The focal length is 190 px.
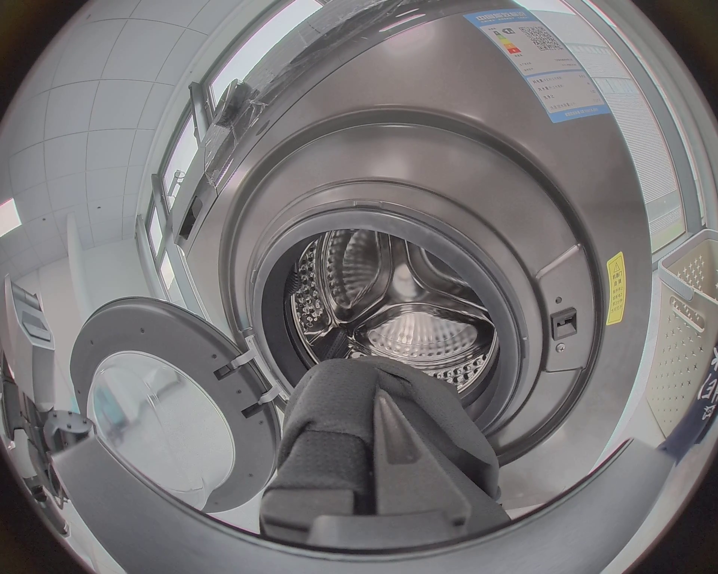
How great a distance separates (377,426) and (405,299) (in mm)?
412

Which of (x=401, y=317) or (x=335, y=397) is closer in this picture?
(x=335, y=397)

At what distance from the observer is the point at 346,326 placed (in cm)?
56.4

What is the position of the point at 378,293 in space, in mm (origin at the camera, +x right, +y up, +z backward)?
(47, -16, -481)

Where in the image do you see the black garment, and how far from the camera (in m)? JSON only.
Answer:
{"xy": [351, 404], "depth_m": 0.066}

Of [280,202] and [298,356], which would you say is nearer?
[280,202]

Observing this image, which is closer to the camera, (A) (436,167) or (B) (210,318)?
(A) (436,167)

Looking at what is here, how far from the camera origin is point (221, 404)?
0.234 metres

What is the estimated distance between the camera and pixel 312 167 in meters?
0.148

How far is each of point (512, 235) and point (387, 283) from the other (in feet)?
1.150

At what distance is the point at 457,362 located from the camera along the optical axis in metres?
0.425

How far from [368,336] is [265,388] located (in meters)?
0.330

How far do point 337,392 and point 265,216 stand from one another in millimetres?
189

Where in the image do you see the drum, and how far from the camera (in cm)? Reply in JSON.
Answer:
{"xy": [396, 314], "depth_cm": 48.7}

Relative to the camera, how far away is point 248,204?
18.9 cm

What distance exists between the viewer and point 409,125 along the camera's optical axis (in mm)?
106

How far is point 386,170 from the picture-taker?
128mm

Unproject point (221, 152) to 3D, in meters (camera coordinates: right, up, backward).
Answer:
(-0.159, 0.155, -0.166)

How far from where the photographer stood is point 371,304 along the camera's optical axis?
507 millimetres
